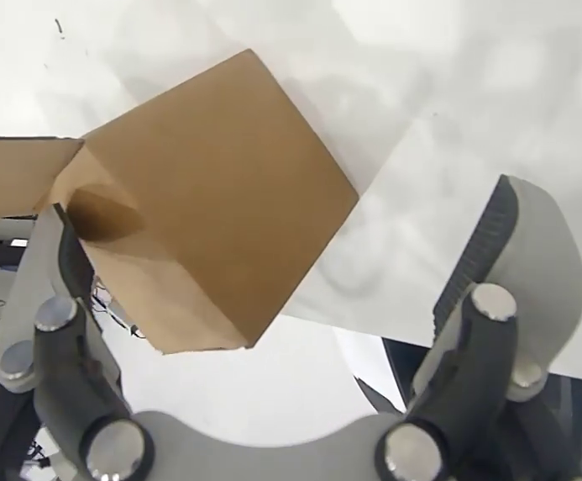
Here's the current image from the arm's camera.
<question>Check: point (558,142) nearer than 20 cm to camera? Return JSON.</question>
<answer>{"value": true}</answer>
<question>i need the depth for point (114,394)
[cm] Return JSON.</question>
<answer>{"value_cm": 7.6}</answer>
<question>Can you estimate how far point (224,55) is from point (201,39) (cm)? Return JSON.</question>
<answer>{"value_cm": 1.3}</answer>
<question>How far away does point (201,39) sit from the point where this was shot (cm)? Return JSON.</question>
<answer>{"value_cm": 15.5}</answer>
